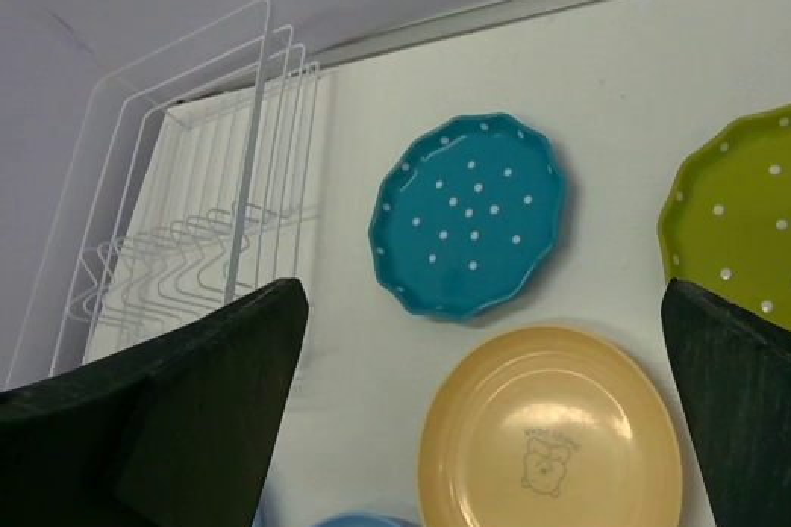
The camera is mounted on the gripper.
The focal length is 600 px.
In the pointing direction, the distance still to close between the jaws and the yellow plate seen at x=550, y=474 is 5.4cm.
To be level with the light blue plate seen at x=470, y=203, the gripper must still advance 27.8cm.
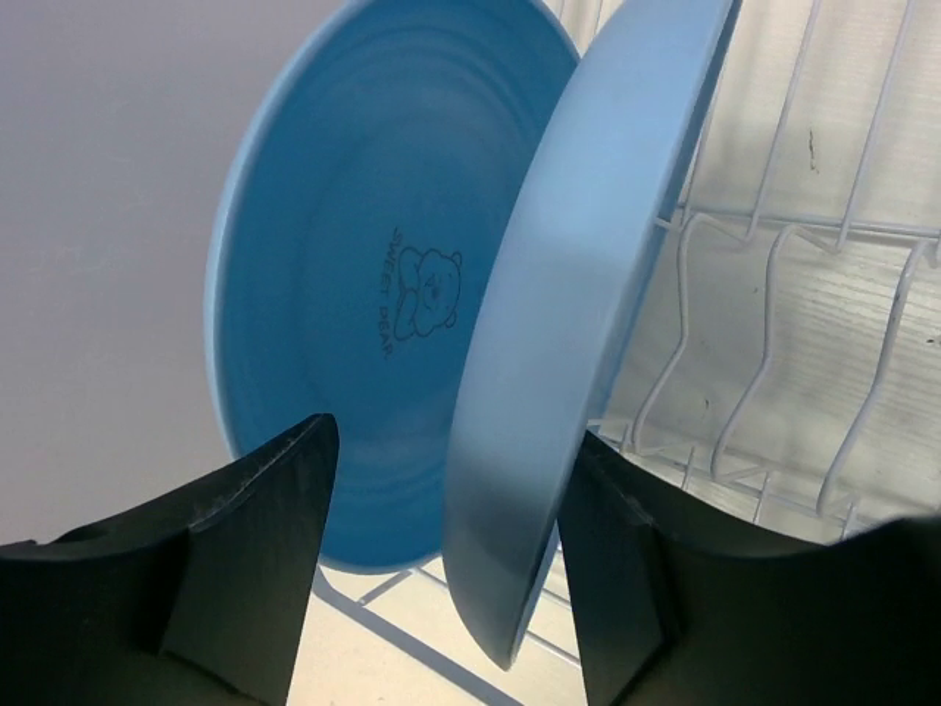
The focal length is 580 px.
In the pointing direction, the distance still to close between the jaws and the light blue plate seen at x=380, y=168 is 6.7cm.
